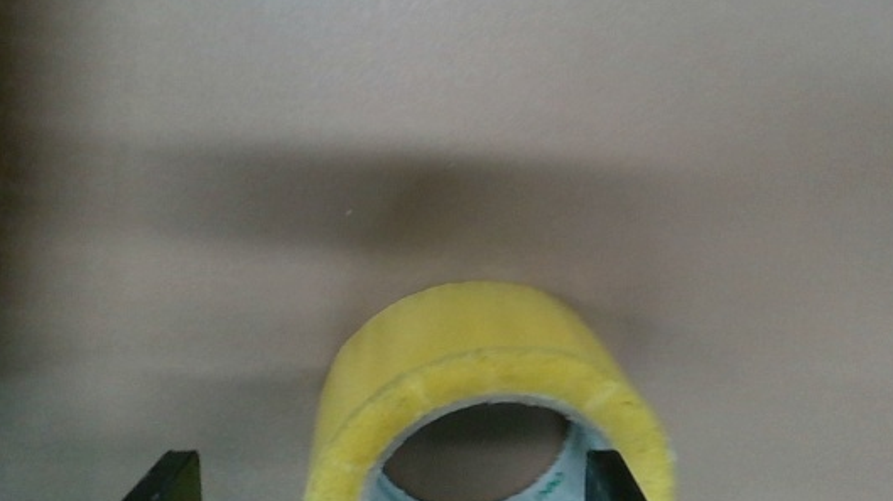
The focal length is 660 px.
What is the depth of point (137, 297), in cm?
21.0
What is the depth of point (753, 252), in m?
0.232
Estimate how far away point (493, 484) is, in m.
0.248
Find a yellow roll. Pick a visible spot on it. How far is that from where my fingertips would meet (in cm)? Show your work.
Where the fingertips would meet: at (394, 465), depth ≈ 16.4 cm
Yellow roll: at (454, 346), depth ≈ 18.4 cm
Forward = object depth - fingertip depth = 18.4 - 16.4 = 2.0 cm
Right of the fingertips ≈ 1.6 cm
Down from the fingertips ≈ -2.6 cm
Total distance = sqrt(forward^2 + right^2 + down^2) = sqrt(2.0^2 + 1.6^2 + (-2.6)^2) = 3.6 cm
